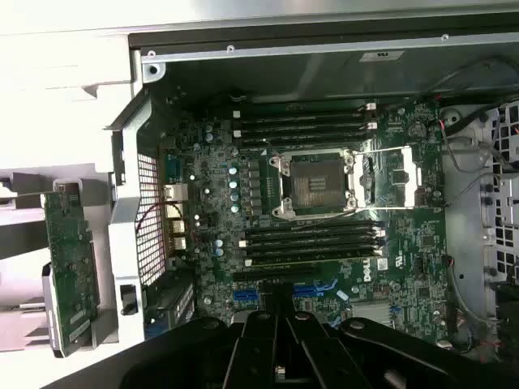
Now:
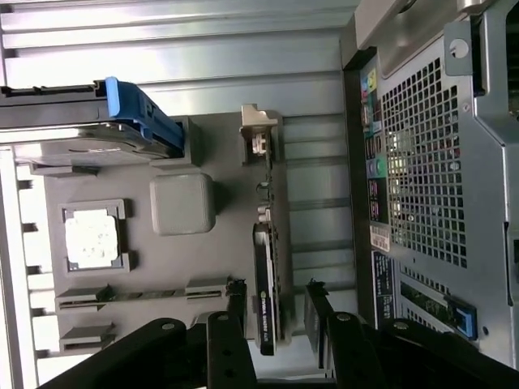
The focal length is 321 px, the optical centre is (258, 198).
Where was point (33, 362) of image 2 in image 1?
out of view
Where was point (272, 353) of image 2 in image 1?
[61, 356]
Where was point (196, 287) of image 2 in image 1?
[31, 303]
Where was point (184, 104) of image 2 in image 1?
[32, 157]
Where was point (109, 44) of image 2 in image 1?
out of view
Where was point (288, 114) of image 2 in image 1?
hidden
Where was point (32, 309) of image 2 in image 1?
out of view
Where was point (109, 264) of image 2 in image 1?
out of view
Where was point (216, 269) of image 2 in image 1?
hidden
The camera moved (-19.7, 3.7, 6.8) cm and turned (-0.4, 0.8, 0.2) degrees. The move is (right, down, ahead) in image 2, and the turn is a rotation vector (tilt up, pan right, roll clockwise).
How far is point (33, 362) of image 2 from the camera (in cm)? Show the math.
Match in image 1: out of view, so can't triangulate
Depth ~ 29.8 cm
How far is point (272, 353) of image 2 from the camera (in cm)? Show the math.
Match in image 1: (61, 356)
Lens distortion: small
Corrected for the turn = (61, 356) rotated by (0.4, -0.8, -0.2) degrees = (56, 355)
Parallax in x = 56 - 272 = -216 px
Pixels from centre = 56 - 258 = -202 px
Depth = (focal length * move right - pixels from centre * move ahead) / parallax = (321 * (-19.7) - (-202) * 6.8) / (-216) = (-6323.7 - (-1373.6)) / (-216) = -4950.1 / (-216) = 22.9 cm
